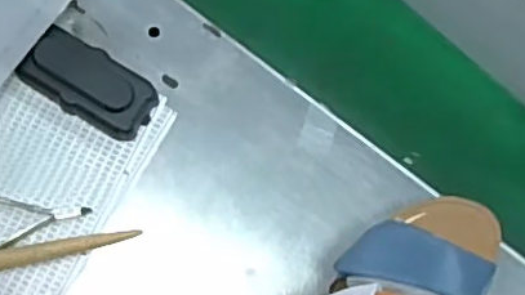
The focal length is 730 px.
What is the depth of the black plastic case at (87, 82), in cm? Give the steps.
Endpoints: (33, 46), (148, 123)
Physical size ≈ 10.4 cm
Size in the image = √((148 − 33)² + (123 − 46)²) = 138 px
Depth = focal length × physical size / size in the image = 730 × 10.4 / 138 = 55.0 cm
